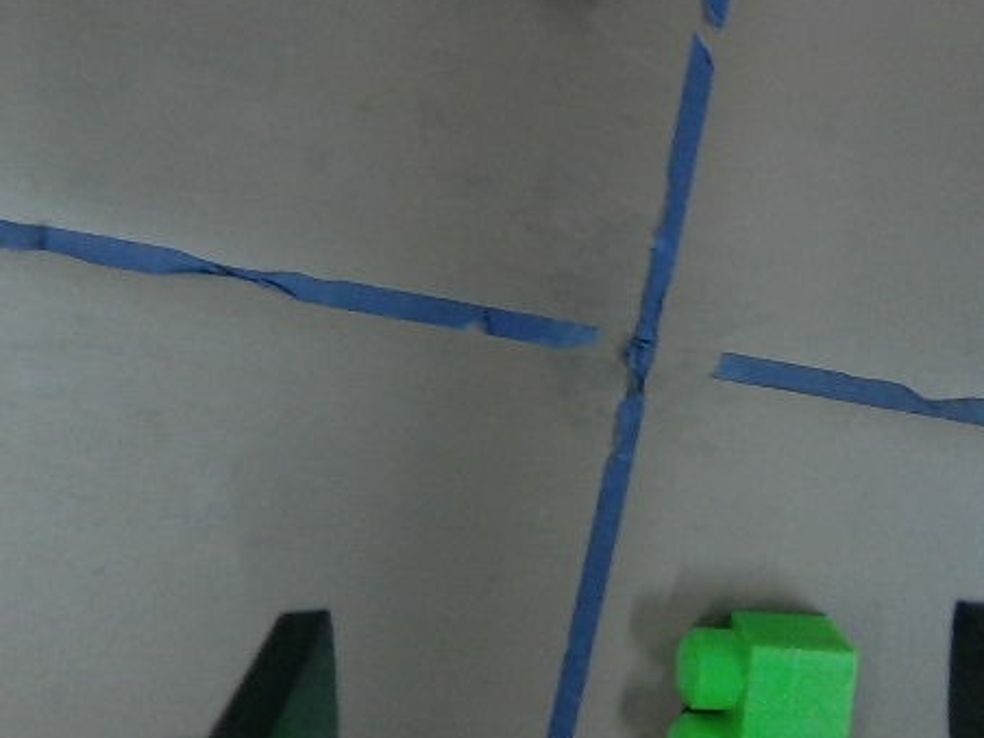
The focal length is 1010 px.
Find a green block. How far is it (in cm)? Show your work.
Pixel: (767, 680)
Edge pixels: (684, 699), (852, 699)
Apparent size = 852 - 684 = 168 px
Physical size ≈ 5.7 cm
Distance = focal length × physical size / apparent size = 1010 × 5.7 / 168 = 34.3 cm
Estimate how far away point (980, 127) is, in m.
0.372
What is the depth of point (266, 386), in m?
0.357
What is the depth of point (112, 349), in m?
0.351
